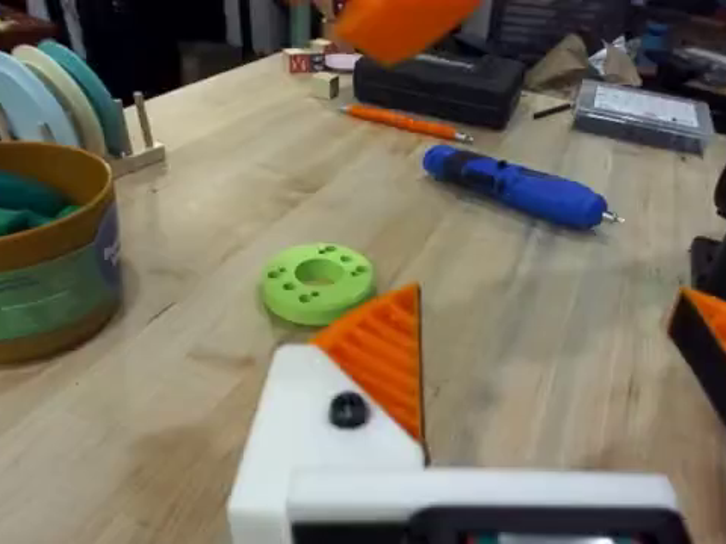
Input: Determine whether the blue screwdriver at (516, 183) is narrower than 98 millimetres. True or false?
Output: true
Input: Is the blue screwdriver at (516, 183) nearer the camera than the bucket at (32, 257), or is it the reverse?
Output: The bucket is closest.
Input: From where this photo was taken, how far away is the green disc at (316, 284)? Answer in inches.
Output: Maybe 17 inches.
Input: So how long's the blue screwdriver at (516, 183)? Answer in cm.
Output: I make the blue screwdriver at (516, 183) about 22 centimetres.
